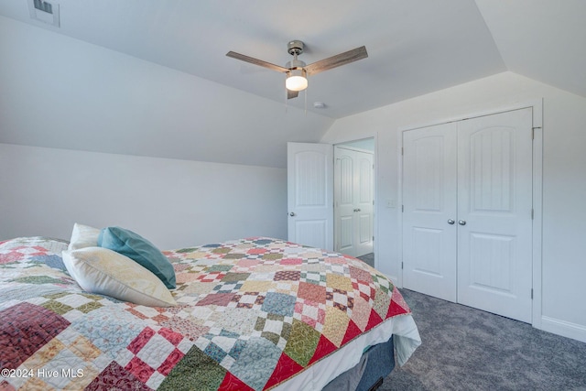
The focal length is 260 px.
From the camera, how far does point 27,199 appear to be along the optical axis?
2.48 metres

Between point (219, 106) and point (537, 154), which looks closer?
point (537, 154)

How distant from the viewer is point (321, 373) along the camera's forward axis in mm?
1004

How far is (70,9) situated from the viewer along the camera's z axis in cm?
167

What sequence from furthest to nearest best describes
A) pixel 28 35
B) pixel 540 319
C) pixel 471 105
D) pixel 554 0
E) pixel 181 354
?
pixel 471 105 > pixel 540 319 > pixel 28 35 > pixel 554 0 > pixel 181 354

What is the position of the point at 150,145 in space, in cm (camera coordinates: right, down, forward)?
(-171, -60, 307)

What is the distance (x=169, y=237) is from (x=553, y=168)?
4150 millimetres

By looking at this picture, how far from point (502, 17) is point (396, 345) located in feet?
7.17

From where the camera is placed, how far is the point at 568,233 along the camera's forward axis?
2197 millimetres

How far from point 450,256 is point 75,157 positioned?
4258 mm

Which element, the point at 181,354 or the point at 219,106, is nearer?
the point at 181,354

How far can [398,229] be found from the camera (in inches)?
131

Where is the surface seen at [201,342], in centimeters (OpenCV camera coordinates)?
(-29, 47, 81)

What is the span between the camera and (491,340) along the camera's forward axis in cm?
214

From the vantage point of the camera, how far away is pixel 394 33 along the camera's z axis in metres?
1.86

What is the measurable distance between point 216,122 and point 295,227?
6.02 ft

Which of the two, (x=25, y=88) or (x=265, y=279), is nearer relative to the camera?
(x=265, y=279)

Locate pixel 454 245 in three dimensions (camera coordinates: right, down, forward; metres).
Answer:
(1.81, 0.56, 2.86)

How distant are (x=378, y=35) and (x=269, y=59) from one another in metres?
0.91

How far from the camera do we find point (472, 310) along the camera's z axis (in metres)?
2.67

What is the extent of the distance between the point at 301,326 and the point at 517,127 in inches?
111

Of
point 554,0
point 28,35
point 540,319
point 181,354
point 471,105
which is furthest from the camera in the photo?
point 471,105

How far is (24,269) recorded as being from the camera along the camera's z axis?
1.07m
